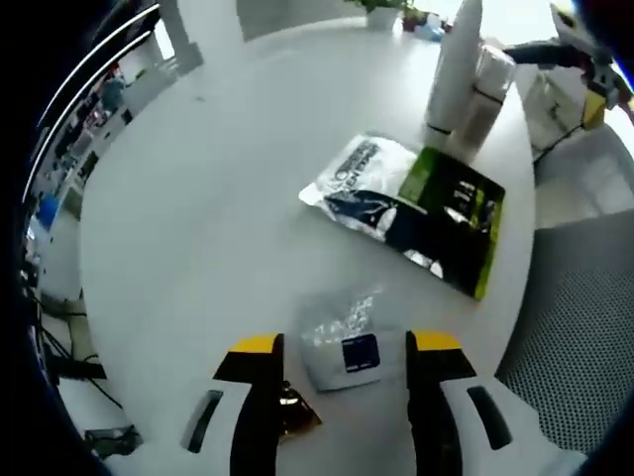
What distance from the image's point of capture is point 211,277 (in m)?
0.142

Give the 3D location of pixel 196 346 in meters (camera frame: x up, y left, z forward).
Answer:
(-0.078, 0.108, 0.121)

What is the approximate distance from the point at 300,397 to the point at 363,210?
13.7 cm

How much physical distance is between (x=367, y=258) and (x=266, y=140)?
166mm

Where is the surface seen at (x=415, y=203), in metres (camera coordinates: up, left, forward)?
(0.032, -0.061, 0.153)

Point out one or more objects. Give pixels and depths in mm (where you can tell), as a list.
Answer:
- silver-white pouch (363, 180): 166 mm
- green-and-black packet (448, 217): 148 mm
- white tube (455, 61)
- small clear sachet (345, 342)
- white desk (198, 188): 181 mm
- capped bottle (485, 91)

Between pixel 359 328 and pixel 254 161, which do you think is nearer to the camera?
pixel 359 328

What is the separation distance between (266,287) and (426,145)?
0.188 meters

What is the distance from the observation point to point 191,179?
18.8cm

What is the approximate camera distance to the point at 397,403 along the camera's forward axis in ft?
0.336

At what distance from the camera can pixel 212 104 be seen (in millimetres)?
266

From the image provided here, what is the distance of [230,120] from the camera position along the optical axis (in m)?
0.229

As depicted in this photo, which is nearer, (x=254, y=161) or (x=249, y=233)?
(x=249, y=233)

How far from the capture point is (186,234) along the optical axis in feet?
0.524

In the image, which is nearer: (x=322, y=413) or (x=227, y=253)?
(x=322, y=413)

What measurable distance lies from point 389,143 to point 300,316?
0.173 meters

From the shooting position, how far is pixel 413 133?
0.629 ft

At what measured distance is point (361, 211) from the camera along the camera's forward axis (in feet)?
0.503
